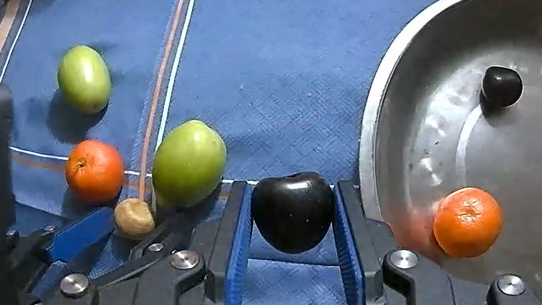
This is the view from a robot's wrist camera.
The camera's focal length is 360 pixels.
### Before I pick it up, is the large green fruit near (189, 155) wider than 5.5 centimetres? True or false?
False

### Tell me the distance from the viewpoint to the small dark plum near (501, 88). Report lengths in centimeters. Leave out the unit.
18.8

